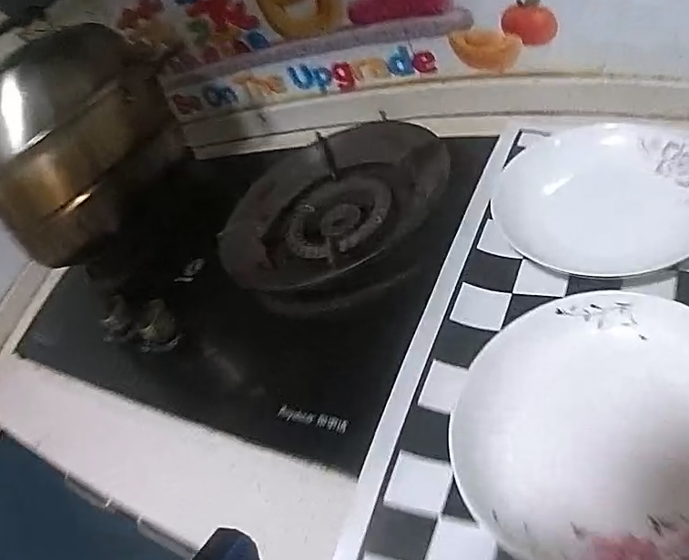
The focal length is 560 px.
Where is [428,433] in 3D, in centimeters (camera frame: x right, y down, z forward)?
(4.7, 8.8, 30.7)

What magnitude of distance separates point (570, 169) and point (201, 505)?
0.368 metres

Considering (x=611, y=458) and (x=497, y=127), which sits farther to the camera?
(x=497, y=127)

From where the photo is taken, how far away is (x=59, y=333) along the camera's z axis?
576 mm

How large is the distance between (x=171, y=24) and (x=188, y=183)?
22.1 cm

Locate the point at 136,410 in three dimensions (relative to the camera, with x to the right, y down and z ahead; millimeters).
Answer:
(-176, 99, 430)

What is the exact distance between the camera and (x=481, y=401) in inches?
11.76

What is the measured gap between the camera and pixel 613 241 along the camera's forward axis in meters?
0.344

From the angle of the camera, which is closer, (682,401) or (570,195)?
(682,401)

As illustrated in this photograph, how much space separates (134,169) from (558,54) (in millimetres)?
424

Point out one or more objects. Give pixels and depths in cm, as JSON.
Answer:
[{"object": "gas hob", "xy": [266, 297], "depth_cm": 43.3}, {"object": "counter", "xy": [138, 470], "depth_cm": 38.7}]

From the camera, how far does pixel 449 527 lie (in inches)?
10.46

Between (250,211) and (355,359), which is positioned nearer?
(355,359)

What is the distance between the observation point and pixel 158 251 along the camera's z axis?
0.569 m

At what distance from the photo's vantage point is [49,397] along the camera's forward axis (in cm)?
51.0

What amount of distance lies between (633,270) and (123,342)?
43.5cm

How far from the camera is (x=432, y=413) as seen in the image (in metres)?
0.315

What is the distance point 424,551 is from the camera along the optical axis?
0.858ft
